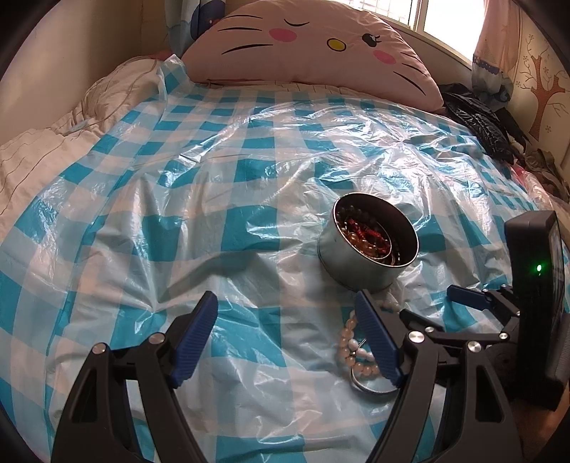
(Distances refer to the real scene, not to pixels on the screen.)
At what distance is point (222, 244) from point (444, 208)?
1.008 ft

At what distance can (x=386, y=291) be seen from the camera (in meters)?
0.203

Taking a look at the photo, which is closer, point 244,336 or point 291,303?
point 244,336

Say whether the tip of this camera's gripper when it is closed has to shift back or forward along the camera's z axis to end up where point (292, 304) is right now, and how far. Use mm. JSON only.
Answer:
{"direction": "forward", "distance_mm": 48}

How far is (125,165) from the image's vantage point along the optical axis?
279 mm

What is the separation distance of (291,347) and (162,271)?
14.5 centimetres

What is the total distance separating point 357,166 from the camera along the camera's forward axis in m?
0.331

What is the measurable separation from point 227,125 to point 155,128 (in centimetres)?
16.5

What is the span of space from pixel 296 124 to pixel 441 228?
0.373m

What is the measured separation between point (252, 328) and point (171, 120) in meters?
0.499

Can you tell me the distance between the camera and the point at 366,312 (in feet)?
0.337

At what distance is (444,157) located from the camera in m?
0.438

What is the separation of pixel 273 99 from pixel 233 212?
0.537 metres

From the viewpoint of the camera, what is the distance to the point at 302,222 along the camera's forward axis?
0.780 ft

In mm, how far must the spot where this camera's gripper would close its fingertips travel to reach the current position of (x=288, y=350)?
58

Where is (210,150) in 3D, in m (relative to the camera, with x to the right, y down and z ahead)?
(-0.126, -0.146, 0.329)

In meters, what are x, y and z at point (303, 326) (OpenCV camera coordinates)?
(0.014, 0.071, 0.169)

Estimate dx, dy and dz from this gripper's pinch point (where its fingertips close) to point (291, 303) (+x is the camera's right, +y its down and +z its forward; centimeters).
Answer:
(0.5, 2.0, 4.8)

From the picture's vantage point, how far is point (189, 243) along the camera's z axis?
0.213 m

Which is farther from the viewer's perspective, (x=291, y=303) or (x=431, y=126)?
(x=431, y=126)

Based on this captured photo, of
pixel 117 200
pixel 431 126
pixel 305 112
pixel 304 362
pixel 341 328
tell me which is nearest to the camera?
pixel 304 362

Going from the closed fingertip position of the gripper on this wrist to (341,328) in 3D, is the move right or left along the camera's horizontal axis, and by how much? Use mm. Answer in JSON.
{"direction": "right", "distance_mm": 48}

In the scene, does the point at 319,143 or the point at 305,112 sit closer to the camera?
the point at 319,143

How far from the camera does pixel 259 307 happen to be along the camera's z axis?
0.590ft

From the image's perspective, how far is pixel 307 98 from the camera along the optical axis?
59.5 cm

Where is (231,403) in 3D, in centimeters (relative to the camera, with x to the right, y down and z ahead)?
(-3.3, 10.0, 10.2)

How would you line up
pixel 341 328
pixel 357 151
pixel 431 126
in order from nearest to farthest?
pixel 341 328 < pixel 357 151 < pixel 431 126
